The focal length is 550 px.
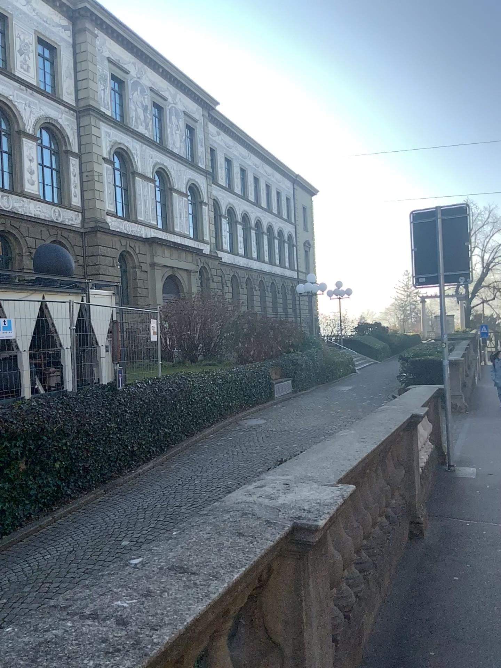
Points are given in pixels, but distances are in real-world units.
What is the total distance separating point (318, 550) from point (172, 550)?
713 millimetres

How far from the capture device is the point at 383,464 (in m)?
4.05

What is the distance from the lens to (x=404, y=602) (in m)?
3.44

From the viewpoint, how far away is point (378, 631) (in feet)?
10.2

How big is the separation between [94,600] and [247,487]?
38.6 inches

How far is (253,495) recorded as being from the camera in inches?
78.6

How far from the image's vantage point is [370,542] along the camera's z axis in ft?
11.6

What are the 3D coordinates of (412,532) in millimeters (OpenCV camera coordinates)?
(1373, 1733, 4664)

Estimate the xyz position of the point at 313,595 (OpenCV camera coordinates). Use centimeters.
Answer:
(23, 97, 200)

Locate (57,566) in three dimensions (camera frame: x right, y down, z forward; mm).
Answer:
(-497, 621, 1434)

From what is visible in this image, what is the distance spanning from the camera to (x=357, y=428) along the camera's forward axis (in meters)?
3.62

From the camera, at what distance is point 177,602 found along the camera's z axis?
3.91 feet

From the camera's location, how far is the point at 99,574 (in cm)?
132

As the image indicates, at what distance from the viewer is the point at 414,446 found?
486cm
